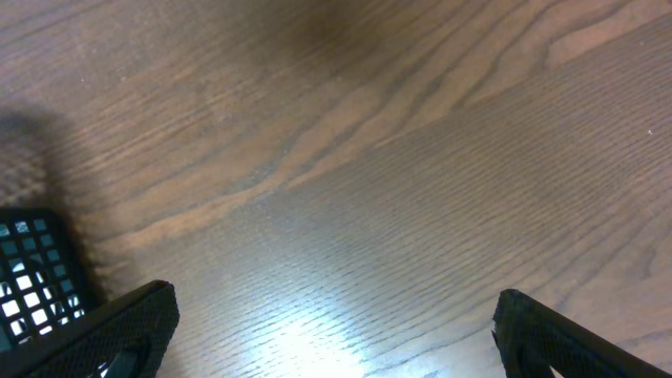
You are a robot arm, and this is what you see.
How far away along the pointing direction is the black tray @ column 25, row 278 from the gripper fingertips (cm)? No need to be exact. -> About 11cm along the axis.
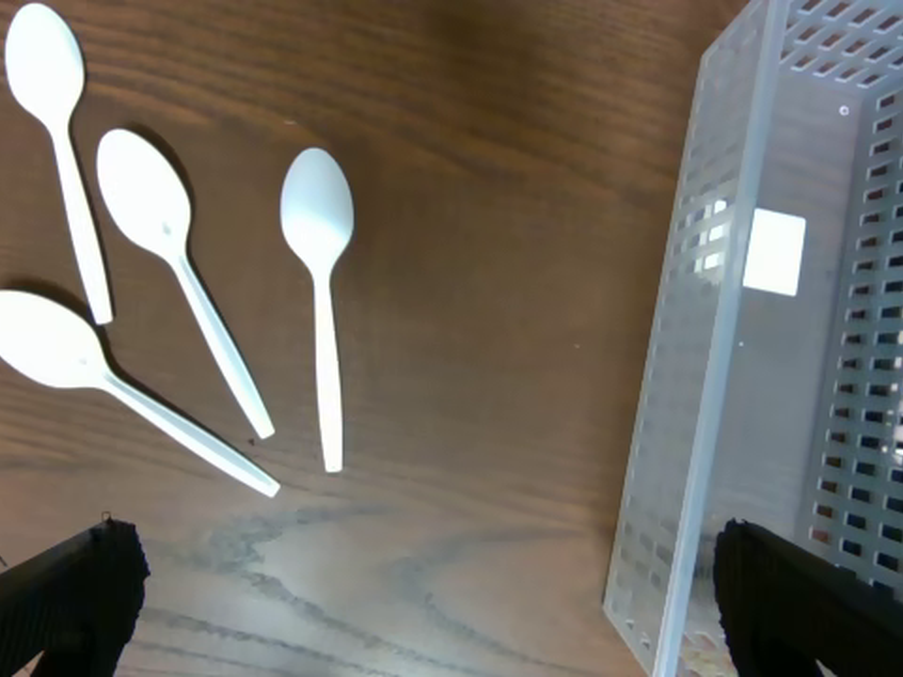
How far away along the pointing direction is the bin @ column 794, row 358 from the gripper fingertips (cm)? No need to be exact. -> About 23cm along the axis.
